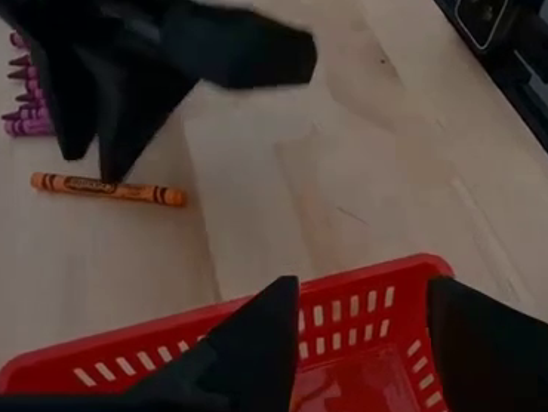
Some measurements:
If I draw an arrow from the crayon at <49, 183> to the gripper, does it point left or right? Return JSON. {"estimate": "right"}
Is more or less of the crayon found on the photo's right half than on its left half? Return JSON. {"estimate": "less"}
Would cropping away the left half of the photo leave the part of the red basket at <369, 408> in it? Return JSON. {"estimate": "yes"}
